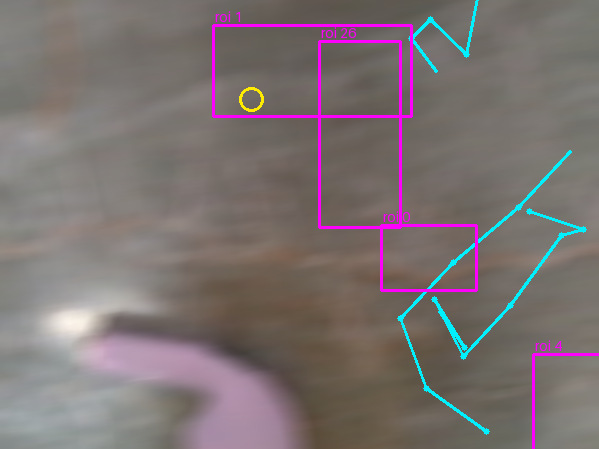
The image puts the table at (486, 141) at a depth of 7 centimeters.
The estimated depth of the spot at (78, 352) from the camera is 9 centimeters.
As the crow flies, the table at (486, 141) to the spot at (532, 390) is 4 centimeters.
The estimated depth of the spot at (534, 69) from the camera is 7 centimeters.
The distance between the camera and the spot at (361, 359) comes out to 8 centimeters.
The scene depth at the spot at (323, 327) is 8 centimeters.
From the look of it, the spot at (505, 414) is 9 centimeters from the camera.
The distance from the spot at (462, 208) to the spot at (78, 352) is 6 centimeters.
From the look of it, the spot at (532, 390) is 9 centimeters from the camera.
